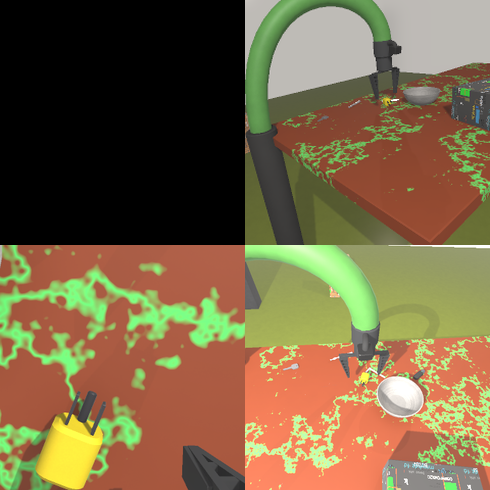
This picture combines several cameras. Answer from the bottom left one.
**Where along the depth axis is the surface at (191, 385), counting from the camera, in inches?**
about 7.8 in

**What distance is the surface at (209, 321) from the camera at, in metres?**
about 0.192 m

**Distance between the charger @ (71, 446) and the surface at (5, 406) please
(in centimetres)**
about 4.7 cm

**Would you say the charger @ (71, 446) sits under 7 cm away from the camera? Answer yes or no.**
no

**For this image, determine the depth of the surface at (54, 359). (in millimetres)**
about 193 mm

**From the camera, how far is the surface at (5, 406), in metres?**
about 0.197 m

